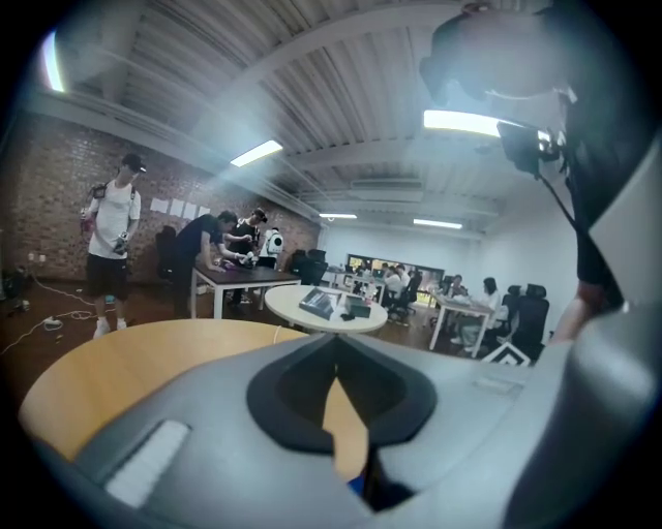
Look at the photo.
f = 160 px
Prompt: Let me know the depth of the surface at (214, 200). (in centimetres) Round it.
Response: 260 centimetres

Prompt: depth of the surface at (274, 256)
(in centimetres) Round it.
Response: 314 centimetres

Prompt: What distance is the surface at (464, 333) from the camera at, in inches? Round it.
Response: 71 inches

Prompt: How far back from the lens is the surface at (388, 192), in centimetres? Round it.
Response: 288 centimetres

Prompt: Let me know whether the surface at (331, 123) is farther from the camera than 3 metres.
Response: no

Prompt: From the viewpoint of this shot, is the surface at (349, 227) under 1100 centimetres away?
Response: yes

